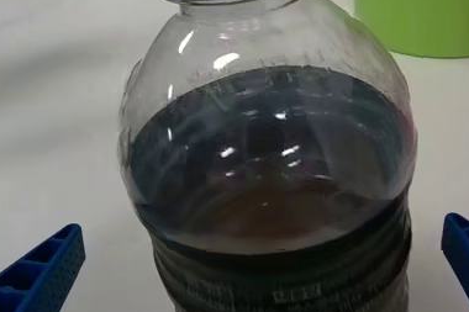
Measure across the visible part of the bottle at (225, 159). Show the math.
Actual size: about 6.3 cm
Edges: (120, 154), (413, 169)
Apparent size = sqrt((413 - 120)^2 + (169 - 154)^2) = 293 px
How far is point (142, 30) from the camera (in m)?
0.49
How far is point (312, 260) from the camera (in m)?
0.09
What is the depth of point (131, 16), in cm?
53.2
